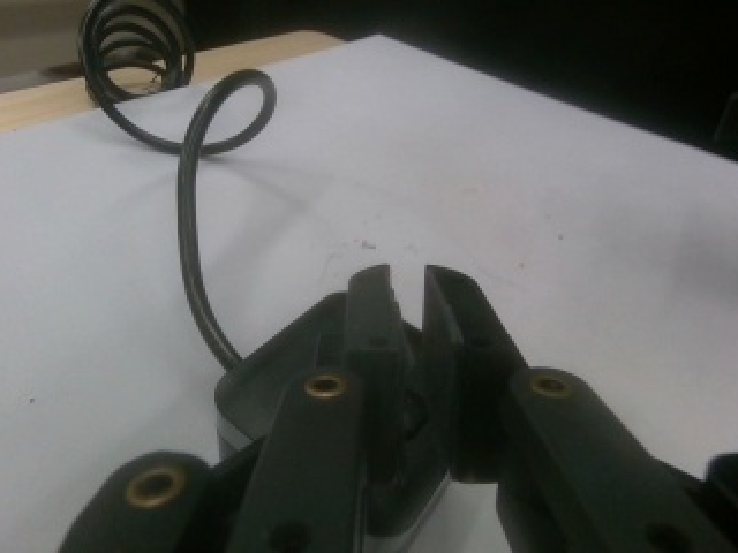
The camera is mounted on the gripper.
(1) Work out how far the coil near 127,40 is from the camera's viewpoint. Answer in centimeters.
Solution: around 39.2 cm
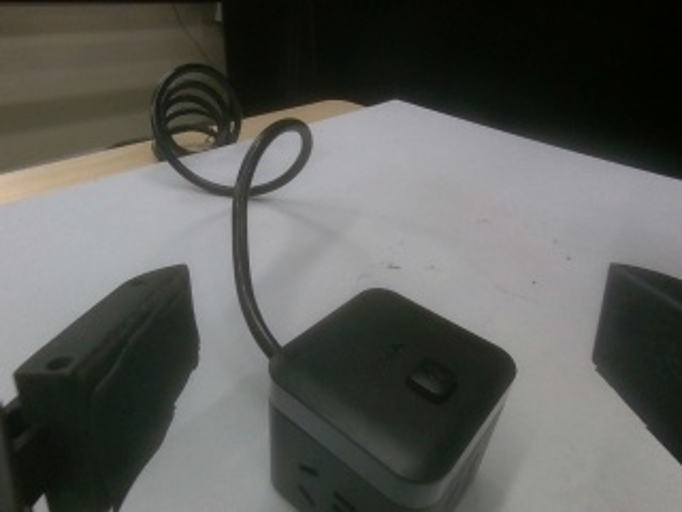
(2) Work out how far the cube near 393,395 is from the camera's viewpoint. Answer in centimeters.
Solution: around 12.8 cm
